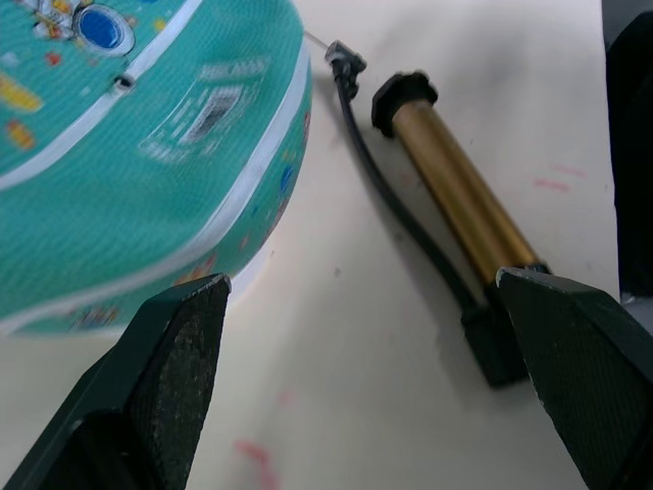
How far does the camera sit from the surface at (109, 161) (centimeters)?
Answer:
~13.0 cm
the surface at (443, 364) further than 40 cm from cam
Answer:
No
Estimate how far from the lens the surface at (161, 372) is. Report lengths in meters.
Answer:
~0.063 m
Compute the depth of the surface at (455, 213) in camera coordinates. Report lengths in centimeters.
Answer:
~20.9 cm
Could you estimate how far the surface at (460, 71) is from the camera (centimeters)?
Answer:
~32.0 cm
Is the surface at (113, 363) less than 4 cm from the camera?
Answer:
No
